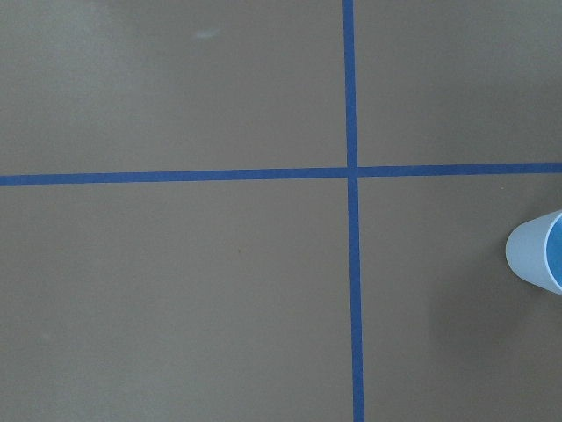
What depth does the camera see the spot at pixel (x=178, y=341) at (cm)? 39.8
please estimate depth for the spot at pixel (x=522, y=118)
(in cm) 39.0
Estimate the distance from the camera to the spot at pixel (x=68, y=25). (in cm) 41.4
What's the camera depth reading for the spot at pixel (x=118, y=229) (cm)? 40.5
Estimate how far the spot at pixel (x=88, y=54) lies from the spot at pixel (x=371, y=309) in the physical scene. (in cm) 38.0
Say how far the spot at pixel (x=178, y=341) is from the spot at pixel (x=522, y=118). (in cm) 39.6
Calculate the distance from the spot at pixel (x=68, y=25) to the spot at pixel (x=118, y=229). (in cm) 21.6
